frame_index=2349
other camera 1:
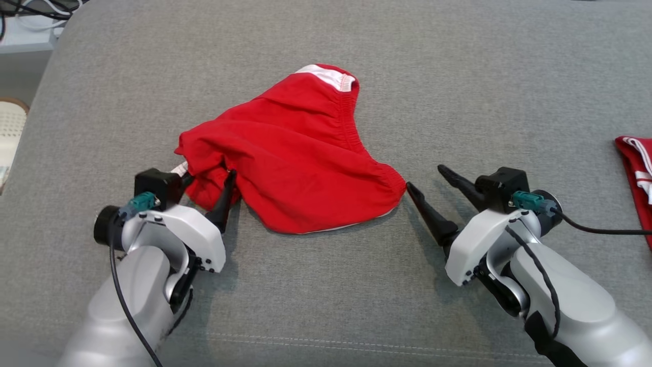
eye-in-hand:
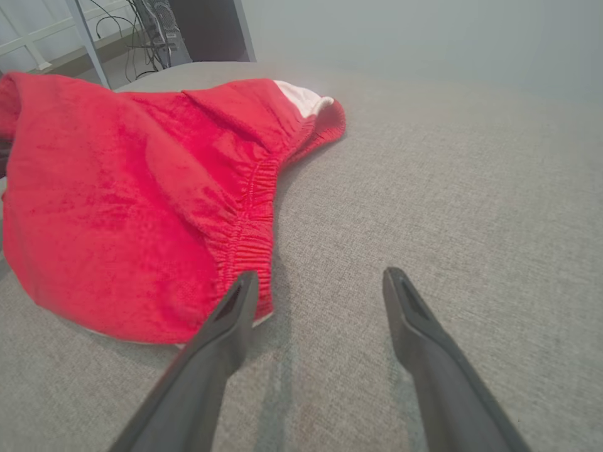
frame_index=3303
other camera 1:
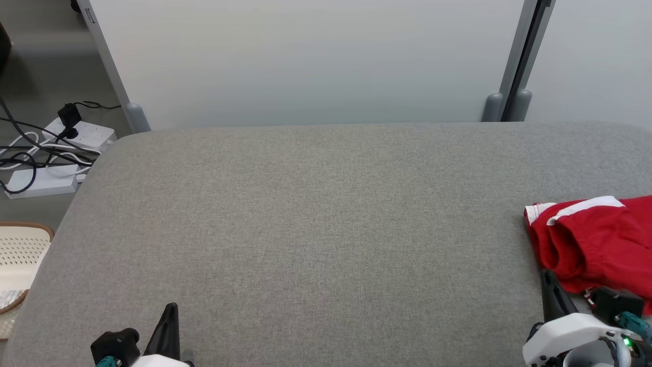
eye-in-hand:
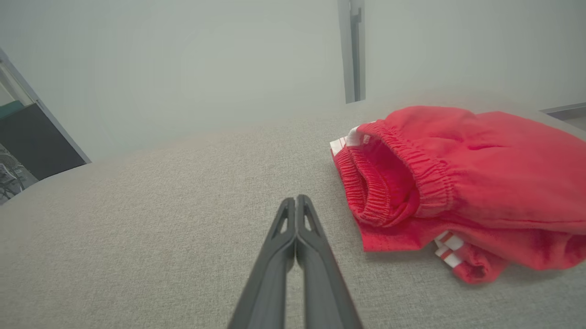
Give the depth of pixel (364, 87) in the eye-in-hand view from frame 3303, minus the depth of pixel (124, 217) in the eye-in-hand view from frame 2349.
53.5 cm.
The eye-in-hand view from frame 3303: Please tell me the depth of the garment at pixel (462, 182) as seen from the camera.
~13.6 cm.
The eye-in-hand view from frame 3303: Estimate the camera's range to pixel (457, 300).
~13.9 cm.
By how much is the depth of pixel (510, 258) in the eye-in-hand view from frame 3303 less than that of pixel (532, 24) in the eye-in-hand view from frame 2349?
26.5 cm.
